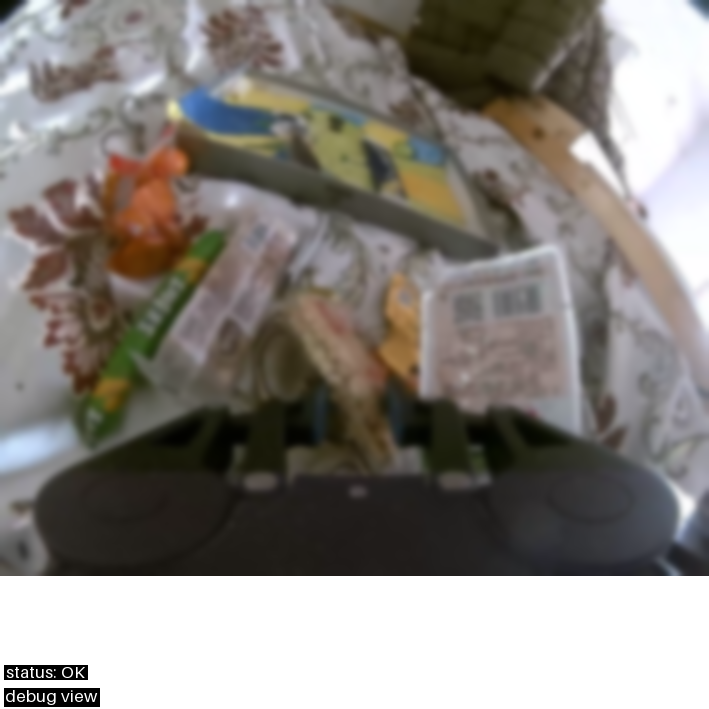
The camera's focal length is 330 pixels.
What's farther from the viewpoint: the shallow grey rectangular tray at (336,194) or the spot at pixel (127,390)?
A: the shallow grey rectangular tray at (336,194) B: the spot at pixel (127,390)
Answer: A: the shallow grey rectangular tray at (336,194)
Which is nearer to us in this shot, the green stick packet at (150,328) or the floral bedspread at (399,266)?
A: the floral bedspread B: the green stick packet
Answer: B: the green stick packet
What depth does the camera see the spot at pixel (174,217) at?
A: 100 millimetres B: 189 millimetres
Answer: B: 189 millimetres
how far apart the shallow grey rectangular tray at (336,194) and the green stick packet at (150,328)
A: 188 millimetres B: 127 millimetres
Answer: A: 188 millimetres
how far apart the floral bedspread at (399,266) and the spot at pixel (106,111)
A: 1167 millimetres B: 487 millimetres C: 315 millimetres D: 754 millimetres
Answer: C: 315 millimetres
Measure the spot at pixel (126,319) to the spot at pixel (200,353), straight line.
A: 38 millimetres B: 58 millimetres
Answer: B: 58 millimetres
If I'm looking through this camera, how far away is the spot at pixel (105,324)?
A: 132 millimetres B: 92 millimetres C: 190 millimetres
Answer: A: 132 millimetres
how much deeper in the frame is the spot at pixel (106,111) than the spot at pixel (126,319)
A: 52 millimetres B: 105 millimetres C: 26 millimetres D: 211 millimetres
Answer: A: 52 millimetres
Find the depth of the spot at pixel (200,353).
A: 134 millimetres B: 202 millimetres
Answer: A: 134 millimetres
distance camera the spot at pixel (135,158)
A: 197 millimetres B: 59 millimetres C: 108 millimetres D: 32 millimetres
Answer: A: 197 millimetres
